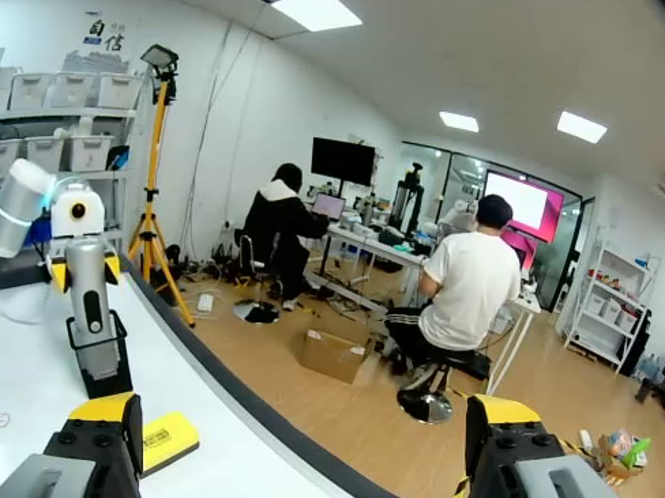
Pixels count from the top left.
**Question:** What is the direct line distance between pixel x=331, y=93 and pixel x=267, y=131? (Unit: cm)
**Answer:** Roughly 132 cm.

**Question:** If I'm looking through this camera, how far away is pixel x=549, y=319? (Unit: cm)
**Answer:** Around 381 cm.

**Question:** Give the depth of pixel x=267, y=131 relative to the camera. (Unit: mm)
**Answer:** Close to 3028 mm.

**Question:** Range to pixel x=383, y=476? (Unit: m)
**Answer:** Estimated at 0.95 m.

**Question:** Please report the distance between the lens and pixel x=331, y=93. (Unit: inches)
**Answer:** I'd estimate 145 in.

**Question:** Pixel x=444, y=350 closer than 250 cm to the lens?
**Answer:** Yep

